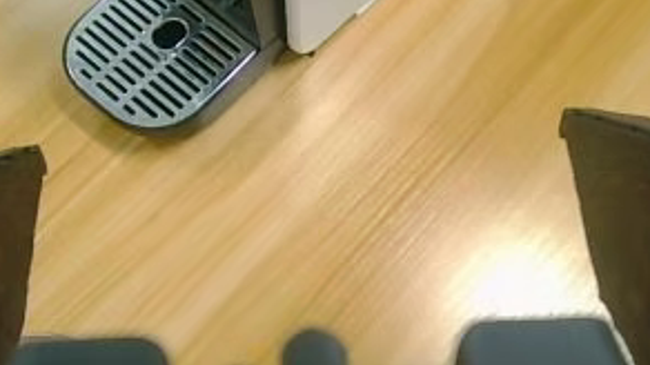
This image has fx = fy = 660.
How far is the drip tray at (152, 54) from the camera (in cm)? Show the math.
Real span ~ 7.5 cm
Edges: (108, 113), (197, 2)
Span in pixels = sqrt((197 - 108)**2 + (113 - 2)**2) = 142 px
Distance = focal length * real span / span in pixels = 660 * 7.5 / 142 = 34.9 cm
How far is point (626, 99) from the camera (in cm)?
35.3
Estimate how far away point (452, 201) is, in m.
0.335
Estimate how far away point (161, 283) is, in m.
0.321
